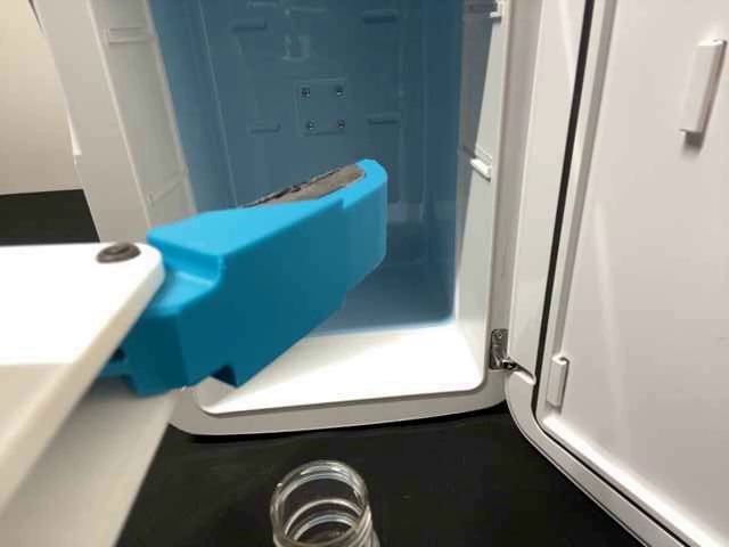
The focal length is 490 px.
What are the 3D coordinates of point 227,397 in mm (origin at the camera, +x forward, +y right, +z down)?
(384, -102, 95)

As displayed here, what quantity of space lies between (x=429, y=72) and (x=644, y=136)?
0.257 m

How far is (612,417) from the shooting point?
0.929ft

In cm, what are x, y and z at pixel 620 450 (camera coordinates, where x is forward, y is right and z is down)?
(28.5, 14.8, 10.0)

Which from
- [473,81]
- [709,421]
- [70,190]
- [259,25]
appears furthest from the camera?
[70,190]

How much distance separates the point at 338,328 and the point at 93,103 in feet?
0.864

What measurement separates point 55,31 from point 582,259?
0.297 meters

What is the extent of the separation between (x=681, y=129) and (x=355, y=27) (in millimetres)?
314

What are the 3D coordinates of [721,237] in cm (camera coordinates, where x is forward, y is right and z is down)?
(20.7, 14.9, -1.5)

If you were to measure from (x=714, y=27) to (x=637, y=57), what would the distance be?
32 mm

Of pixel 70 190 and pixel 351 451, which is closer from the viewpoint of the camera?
pixel 351 451

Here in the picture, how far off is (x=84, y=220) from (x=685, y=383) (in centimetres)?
91.2

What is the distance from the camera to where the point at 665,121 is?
21.6 centimetres

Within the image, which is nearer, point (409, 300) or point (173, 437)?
point (173, 437)

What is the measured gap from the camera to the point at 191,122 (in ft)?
1.265

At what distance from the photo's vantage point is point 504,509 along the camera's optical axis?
316mm

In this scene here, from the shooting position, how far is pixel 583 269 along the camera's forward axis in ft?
0.894

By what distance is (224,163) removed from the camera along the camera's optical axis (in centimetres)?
47.6

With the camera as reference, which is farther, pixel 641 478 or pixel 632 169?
pixel 641 478

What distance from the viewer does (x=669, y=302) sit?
235 millimetres

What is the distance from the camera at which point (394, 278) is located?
52.6 cm

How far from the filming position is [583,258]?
27.0cm

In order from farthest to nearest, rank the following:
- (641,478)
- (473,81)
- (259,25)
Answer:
(259,25) > (473,81) > (641,478)
